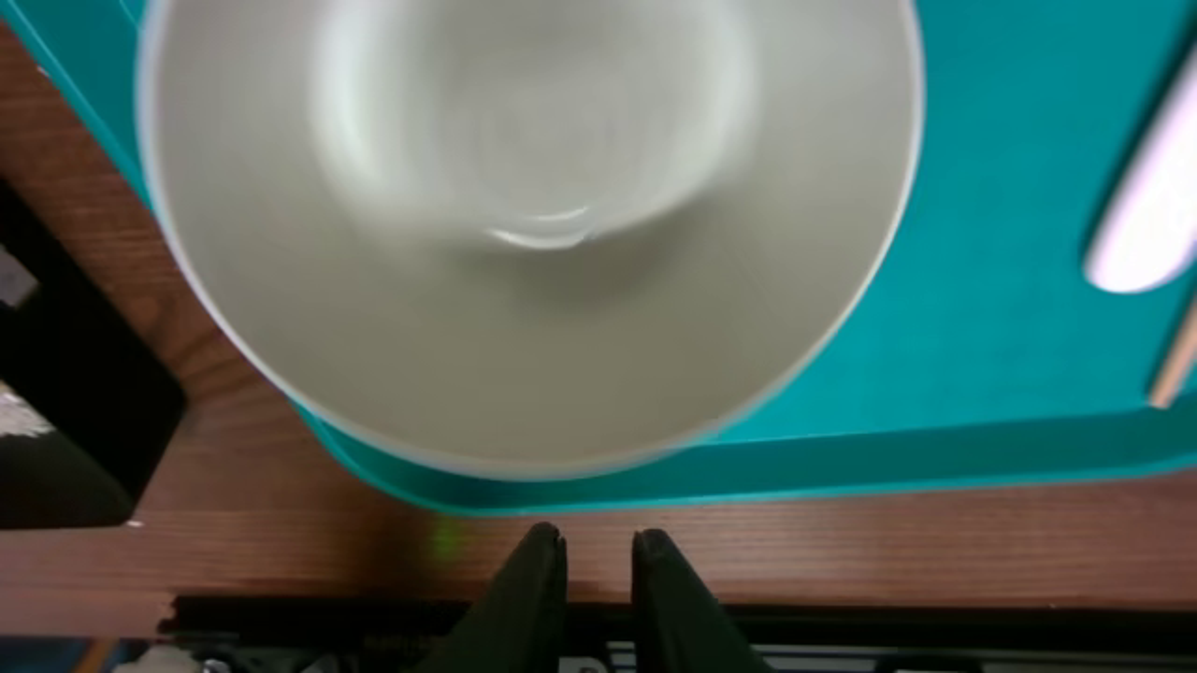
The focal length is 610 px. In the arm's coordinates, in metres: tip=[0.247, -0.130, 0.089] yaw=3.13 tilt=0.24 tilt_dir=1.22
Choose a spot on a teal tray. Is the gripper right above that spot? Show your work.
Teal tray: pixel (975, 384)
Where the gripper would land: (619, 306)
Offset right in the image ≈ 0.109 m
Offset up in the image ≈ -0.042 m
Image right, in the arm's axes = (cos(yaw), sin(yaw)) = (cos(3.13), sin(3.13)) = (-1.000, 0.012)
Image up, in the arm's axes = (-sin(yaw), cos(yaw)) = (-0.012, -1.000)
Move = offset right × image right + offset up × image up = 0.109 × (-1.000, 0.012) + (-0.042) × (-0.012, -1.000) = (-0.108, 0.043) m
Goal = tip + move = (0.247, -0.130) + (-0.108, 0.043) = (0.139, -0.087) m
Distance to move = √((-0.108)² + 0.043²) = 0.116 m
Lined up (within 0.02 m)? 0.116 ≥ 0.02, so no
